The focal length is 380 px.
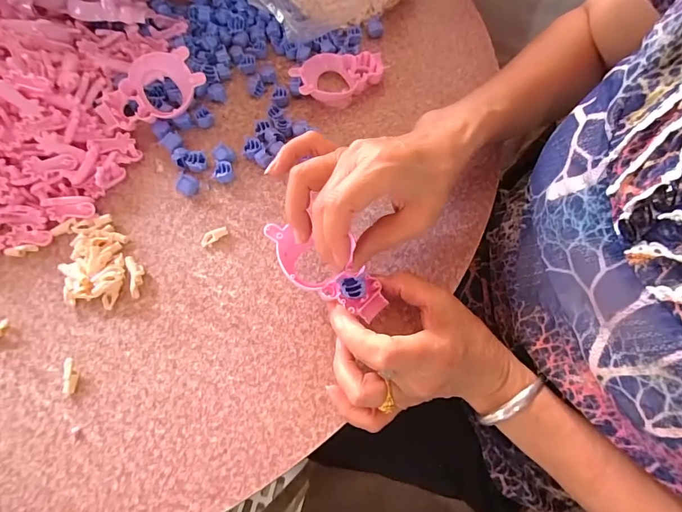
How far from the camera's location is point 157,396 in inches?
11.09

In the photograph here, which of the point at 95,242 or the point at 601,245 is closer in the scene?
the point at 601,245

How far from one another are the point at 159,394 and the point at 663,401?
0.314m

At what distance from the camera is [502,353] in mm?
275

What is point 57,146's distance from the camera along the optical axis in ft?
1.132

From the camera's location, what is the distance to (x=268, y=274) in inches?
12.66

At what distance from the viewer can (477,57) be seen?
0.434 m

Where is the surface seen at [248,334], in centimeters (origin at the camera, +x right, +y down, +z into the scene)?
(-7.4, 6.3, 30.0)

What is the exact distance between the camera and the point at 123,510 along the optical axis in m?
0.252

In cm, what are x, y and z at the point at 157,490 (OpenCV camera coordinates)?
(-12.4, 15.9, 25.6)

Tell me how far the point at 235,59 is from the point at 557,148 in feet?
1.155

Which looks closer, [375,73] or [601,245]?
[601,245]

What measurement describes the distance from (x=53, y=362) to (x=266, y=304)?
16.8cm

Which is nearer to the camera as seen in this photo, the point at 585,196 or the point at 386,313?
the point at 585,196

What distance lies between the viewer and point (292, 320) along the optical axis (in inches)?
11.96

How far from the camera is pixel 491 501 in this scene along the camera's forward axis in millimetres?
396

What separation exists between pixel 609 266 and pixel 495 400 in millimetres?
125

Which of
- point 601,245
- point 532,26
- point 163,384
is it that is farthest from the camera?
point 532,26

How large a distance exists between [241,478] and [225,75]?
0.387 metres

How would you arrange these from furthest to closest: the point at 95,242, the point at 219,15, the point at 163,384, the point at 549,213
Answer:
the point at 219,15, the point at 95,242, the point at 163,384, the point at 549,213

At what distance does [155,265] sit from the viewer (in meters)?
0.326

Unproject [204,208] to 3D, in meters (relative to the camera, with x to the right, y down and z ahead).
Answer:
(-0.127, -0.044, 0.350)

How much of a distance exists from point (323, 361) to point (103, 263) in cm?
20.1
